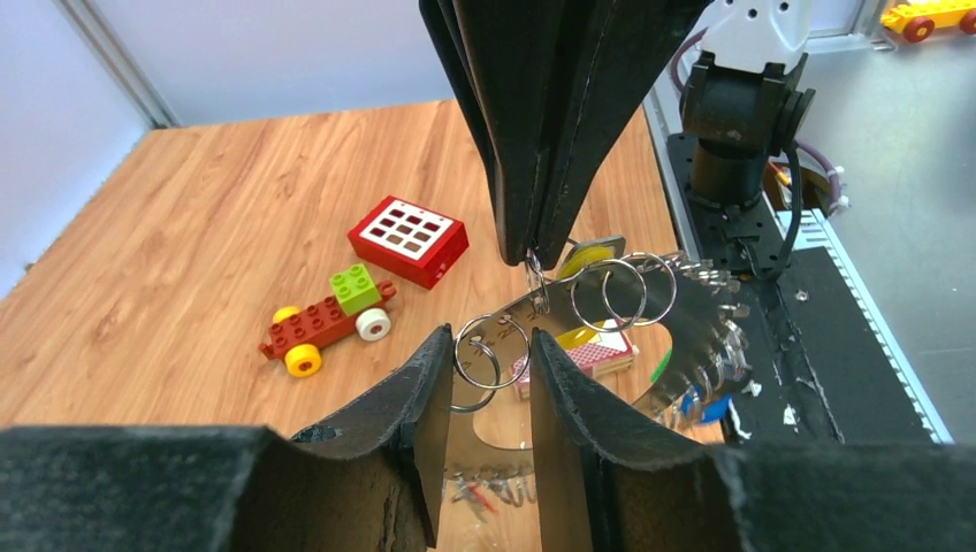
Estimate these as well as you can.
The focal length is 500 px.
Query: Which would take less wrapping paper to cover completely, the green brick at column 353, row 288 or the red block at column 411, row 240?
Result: The green brick.
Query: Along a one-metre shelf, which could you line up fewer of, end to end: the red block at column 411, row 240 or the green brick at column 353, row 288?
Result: The red block.
